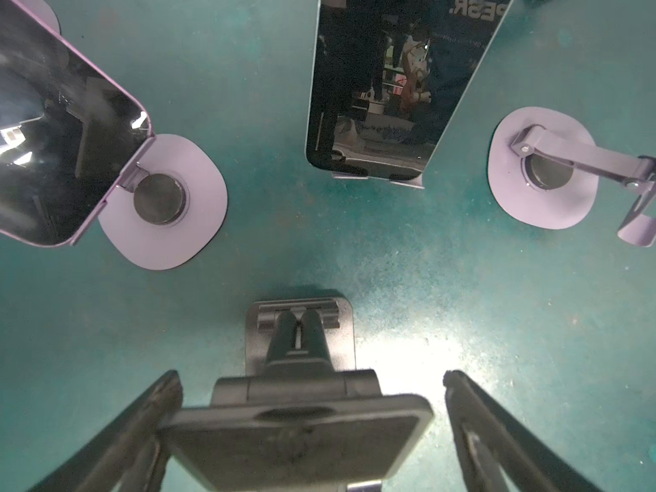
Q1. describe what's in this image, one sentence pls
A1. A wrist-camera view of a green tabletop with several folding phone stands, two of them holding dark-screened phones, and two dark gripper fingers at the bottom edge.

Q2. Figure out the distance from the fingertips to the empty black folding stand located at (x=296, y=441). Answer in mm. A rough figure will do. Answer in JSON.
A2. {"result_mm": 22}

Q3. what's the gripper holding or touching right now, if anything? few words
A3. nothing, fingers are open

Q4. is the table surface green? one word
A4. Yes

